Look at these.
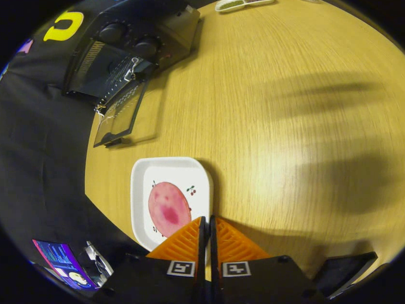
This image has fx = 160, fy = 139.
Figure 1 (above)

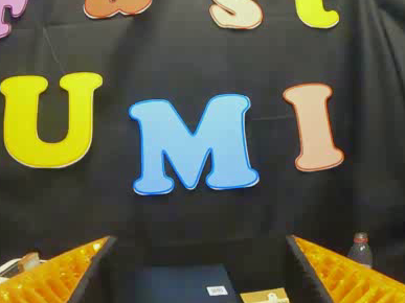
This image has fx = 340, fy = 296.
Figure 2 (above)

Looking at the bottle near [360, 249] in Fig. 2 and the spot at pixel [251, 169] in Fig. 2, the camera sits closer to the bottle near [360, 249] in Fig. 2.
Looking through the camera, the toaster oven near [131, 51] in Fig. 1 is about 0.164 m away.
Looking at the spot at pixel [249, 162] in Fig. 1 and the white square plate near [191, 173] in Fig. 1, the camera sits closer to the spot at pixel [249, 162] in Fig. 1.
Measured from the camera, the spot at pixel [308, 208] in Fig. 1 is 0.104 m away.
